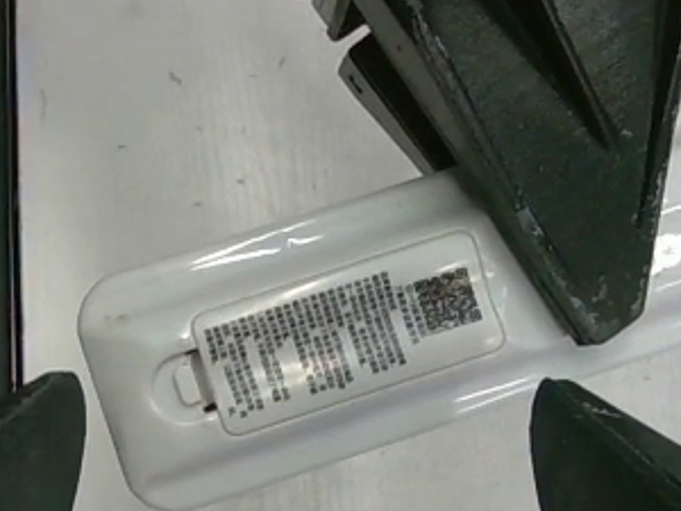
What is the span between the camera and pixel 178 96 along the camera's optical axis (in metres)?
0.389

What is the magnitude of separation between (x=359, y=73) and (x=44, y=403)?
4.13 inches

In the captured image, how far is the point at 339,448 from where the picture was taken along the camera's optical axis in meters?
0.166

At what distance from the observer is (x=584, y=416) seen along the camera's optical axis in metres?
0.122

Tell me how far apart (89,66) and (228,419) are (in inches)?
10.36

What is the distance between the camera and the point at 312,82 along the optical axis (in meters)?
0.405

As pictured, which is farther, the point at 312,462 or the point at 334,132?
the point at 334,132

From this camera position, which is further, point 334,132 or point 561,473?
point 334,132

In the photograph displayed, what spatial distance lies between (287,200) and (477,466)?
13.9 cm

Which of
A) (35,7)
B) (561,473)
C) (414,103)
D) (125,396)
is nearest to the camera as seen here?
(561,473)

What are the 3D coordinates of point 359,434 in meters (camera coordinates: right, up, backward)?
(0.004, -0.033, -0.166)

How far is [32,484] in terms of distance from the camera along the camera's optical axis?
121 mm

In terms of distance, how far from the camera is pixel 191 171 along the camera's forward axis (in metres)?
0.381

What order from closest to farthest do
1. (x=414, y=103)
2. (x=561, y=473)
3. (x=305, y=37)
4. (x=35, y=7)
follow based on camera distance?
(x=561, y=473), (x=414, y=103), (x=35, y=7), (x=305, y=37)

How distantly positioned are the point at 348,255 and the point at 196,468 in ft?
0.157

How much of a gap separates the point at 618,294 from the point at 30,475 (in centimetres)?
10.6

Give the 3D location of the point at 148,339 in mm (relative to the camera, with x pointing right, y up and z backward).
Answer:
(-35, -15, -161)

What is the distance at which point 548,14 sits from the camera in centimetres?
15.6

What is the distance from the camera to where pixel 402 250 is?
16.7 centimetres

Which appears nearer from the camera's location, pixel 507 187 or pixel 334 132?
pixel 507 187

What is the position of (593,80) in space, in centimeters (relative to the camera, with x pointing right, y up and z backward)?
(4.5, 3.1, -16.1)

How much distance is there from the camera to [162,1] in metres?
0.399

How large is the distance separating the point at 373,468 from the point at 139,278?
22.2 cm
